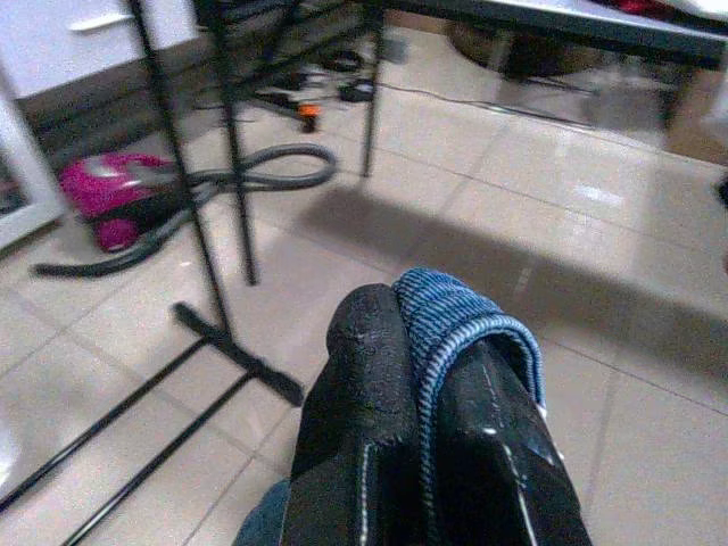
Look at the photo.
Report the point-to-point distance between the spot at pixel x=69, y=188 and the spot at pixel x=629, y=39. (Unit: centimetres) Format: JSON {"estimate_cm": 115.4}
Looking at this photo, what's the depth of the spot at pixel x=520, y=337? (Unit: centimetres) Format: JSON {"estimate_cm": 7.7}
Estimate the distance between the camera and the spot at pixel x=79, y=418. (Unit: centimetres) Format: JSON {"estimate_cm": 86.9}
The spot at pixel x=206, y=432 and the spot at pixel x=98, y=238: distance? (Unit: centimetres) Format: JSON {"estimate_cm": 58.0}
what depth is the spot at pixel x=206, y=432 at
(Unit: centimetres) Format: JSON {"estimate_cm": 86.0}
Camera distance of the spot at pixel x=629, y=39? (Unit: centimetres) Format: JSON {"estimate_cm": 47.5}
